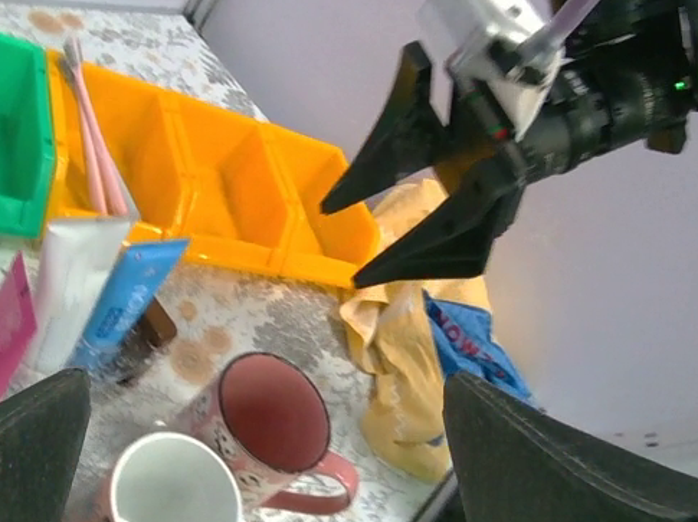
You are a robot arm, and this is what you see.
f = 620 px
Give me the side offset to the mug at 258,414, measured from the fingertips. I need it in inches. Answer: left 0.4 inches
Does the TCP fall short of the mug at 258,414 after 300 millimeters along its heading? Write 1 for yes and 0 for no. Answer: 0
